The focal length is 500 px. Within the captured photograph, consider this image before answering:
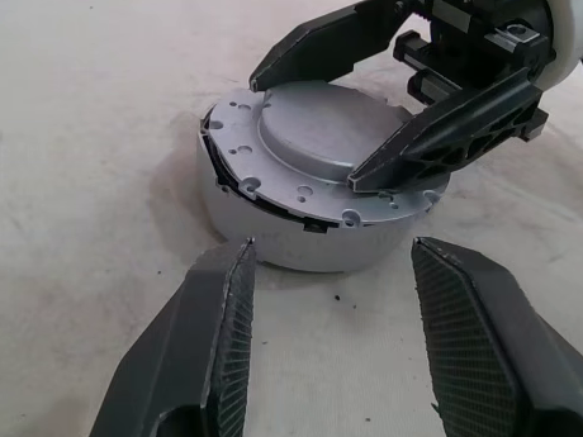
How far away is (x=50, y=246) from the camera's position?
17.6 centimetres

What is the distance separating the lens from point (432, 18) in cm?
19.8

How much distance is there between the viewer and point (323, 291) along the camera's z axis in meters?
0.180

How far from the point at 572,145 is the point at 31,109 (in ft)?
0.962

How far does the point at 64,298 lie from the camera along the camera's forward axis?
0.162 meters

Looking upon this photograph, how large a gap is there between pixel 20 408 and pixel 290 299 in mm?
86

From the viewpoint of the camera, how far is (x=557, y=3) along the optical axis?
177mm

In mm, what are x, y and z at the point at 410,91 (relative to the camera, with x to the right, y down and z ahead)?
(53, -57, 224)

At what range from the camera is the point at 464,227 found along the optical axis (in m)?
0.220

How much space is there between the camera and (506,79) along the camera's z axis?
6.64 inches

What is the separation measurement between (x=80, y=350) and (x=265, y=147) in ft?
0.298

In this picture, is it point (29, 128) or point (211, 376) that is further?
point (29, 128)

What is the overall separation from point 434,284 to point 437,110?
3.47 inches

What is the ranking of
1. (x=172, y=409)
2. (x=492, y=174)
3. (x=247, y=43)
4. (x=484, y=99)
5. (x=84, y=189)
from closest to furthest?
(x=172, y=409) → (x=484, y=99) → (x=84, y=189) → (x=492, y=174) → (x=247, y=43)

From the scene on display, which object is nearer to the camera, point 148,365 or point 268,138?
point 148,365

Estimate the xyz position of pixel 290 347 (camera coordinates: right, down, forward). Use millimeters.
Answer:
(0, 41, 160)

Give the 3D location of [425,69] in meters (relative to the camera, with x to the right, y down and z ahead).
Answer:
(0.057, -0.064, 0.212)

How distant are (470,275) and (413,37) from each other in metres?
0.170

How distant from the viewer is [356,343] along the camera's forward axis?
166 mm

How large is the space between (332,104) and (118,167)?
0.094m

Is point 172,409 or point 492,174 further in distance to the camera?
point 492,174

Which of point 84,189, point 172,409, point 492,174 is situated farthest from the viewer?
point 492,174

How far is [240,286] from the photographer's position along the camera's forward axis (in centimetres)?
8.7
